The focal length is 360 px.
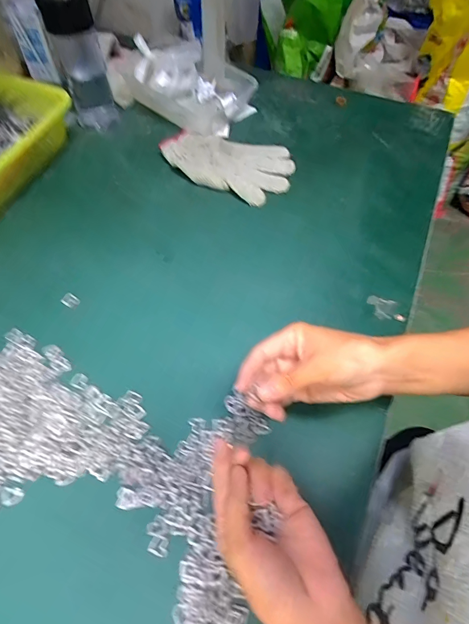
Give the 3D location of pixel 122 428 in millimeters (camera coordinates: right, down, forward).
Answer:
(-109, 114, 350)

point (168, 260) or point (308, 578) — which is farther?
point (168, 260)

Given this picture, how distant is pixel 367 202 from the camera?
52.2 centimetres

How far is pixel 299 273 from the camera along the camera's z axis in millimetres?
461

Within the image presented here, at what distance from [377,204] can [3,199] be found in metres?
0.535

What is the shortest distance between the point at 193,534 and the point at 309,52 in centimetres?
173.3

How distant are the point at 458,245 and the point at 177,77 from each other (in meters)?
1.380

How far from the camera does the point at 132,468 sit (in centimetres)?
32.8

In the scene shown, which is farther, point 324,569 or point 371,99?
point 371,99

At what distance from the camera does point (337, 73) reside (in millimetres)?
1401

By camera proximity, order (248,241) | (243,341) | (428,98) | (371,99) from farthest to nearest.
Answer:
(428,98), (371,99), (248,241), (243,341)

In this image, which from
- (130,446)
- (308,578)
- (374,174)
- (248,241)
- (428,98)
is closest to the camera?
(308,578)

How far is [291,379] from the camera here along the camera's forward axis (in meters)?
0.278

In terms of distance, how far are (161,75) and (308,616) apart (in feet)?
2.533

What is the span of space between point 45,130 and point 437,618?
0.687 metres

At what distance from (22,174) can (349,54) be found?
1311 mm

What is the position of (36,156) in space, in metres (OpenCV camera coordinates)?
(-0.302, -0.238, 0.545)

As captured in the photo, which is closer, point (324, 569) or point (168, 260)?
point (324, 569)

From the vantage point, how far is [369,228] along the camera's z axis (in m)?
0.494

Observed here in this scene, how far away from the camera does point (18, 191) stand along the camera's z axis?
0.528 meters

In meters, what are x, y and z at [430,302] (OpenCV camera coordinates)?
(0.733, -0.035, 1.336)

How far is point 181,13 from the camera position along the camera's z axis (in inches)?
72.51

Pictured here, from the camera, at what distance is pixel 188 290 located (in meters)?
0.453
